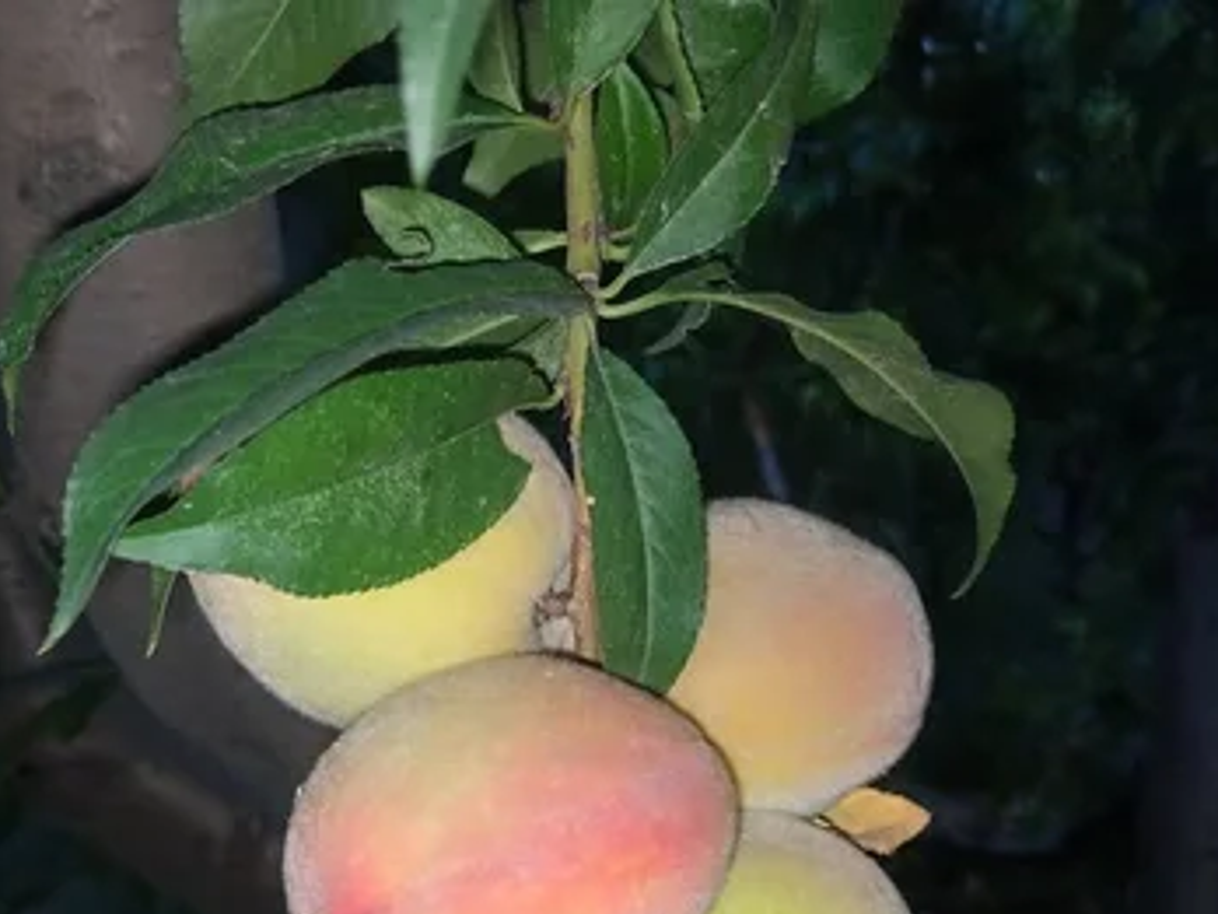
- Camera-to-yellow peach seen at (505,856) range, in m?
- Approximately 0.472 m
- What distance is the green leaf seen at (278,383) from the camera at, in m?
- Approximately 0.425 m
